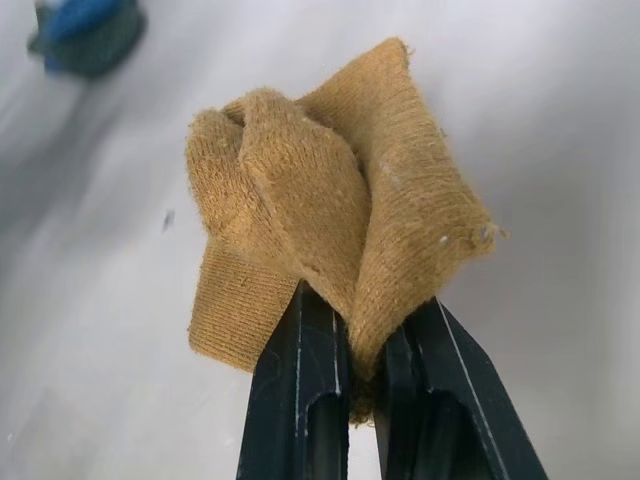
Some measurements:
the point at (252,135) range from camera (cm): 8.1
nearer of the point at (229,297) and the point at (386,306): point at (386,306)
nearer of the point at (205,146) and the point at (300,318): point at (300,318)
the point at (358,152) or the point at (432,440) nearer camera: point at (432,440)
